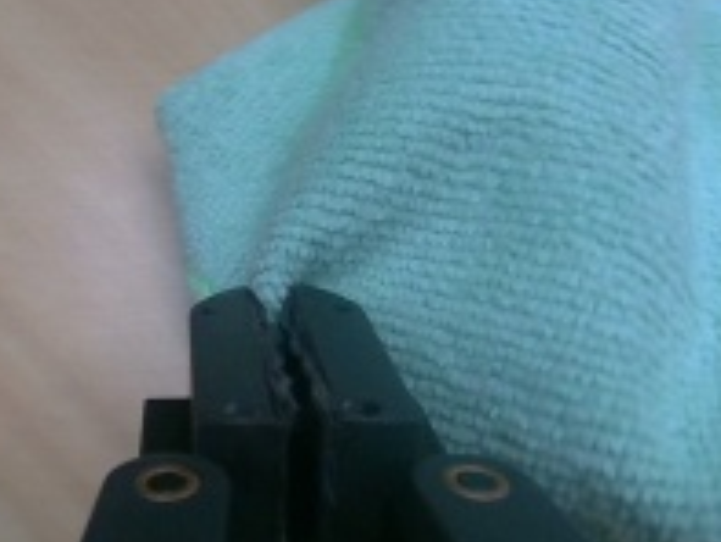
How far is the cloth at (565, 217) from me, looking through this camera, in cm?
10.9 centimeters

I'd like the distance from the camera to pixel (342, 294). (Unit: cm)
11.3 centimeters

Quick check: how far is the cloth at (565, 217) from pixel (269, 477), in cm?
5.5 centimeters

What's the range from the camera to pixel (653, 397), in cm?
10.5 centimeters

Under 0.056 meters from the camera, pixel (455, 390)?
no

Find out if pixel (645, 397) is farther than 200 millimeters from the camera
no

